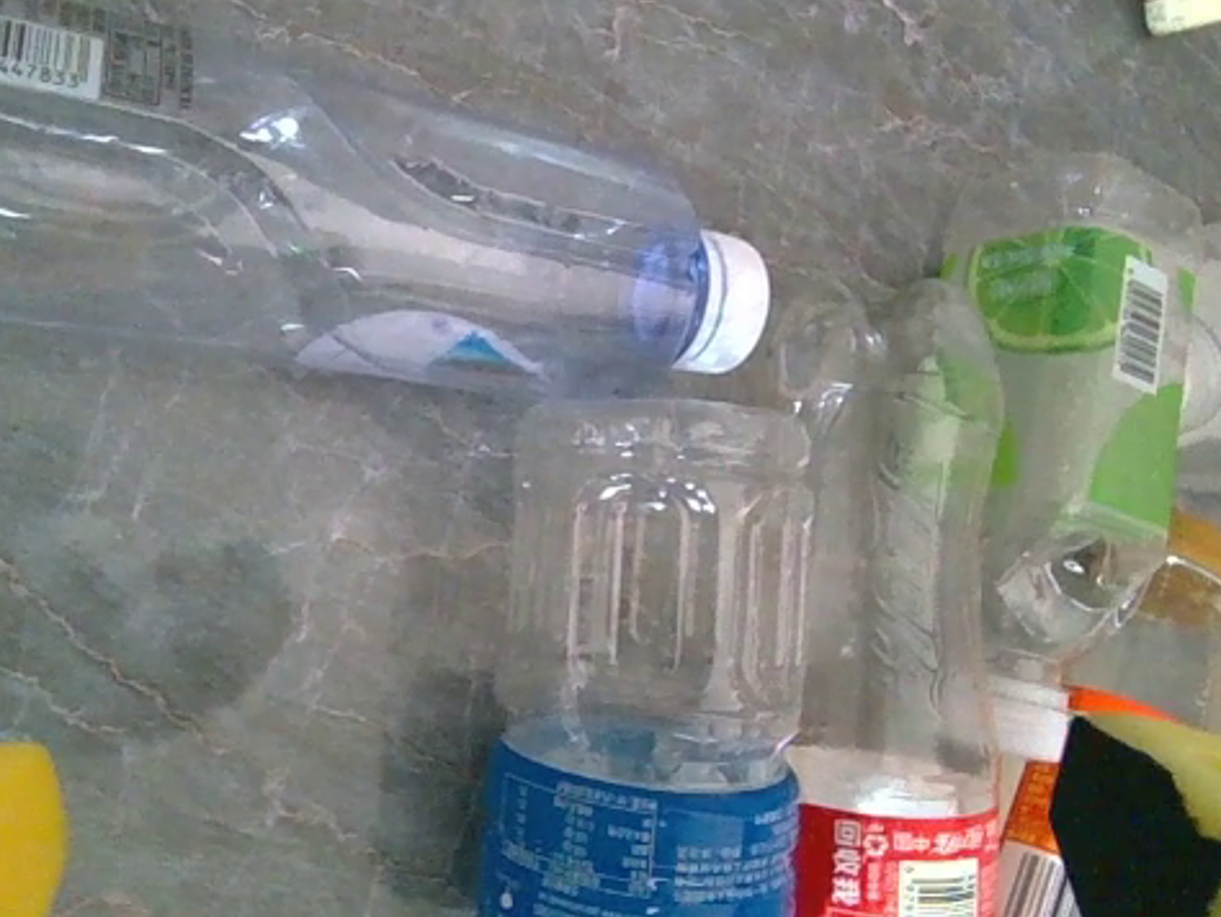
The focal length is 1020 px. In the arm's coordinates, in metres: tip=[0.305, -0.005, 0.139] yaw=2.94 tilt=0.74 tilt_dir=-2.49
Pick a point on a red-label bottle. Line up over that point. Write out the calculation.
Red-label bottle: pixel (902, 859)
Going straight down, the gripper lands at: (232, 616)
Gap right in the picture ≈ 0.124 m
Gap up in the picture ≈ -0.053 m
Picture right, in the arm's axes = (cos(yaw), sin(yaw)) = (cos(2.94), sin(2.94)) = (-0.980, 0.200)
Picture up, in the arm's axes = (-sin(yaw), cos(yaw)) = (-0.200, -0.980)
Move = gap right * picture right + gap up * picture up = 0.124 * (-0.980, 0.200) + (-0.053) * (-0.200, -0.980) = (-0.111, 0.077) m
Target = tip + move = (0.305, -0.005) + (-0.111, 0.077) = (0.194, 0.072) m
Distance to move = sqrt((-0.111)^2 + 0.077^2) = 0.135 m
Already lined up (within 0.02 m)? 0.135 >= 0.02, so no
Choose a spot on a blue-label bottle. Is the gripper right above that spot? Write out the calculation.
Blue-label bottle: pixel (645, 807)
Going straight down, the gripper lands at: (232, 616)
Gap right in the picture ≈ 0.061 m
Gap up in the picture ≈ -0.032 m
Picture right, in the arm's axes = (cos(yaw), sin(yaw)) = (cos(2.94), sin(2.94)) = (-0.980, 0.200)
Picture up, in the arm's axes = (-sin(yaw), cos(yaw)) = (-0.200, -0.980)
Move = gap right * picture right + gap up * picture up = 0.061 * (-0.980, 0.200) + (-0.032) * (-0.200, -0.980) = (-0.053, 0.044) m
Target = tip + move = (0.305, -0.005) + (-0.053, 0.044) = (0.252, 0.039) m
Distance to move = sqrt((-0.053)^2 + 0.044^2) = 0.069 m
Lined up (within 0.02 m)? 0.069 >= 0.02, so no
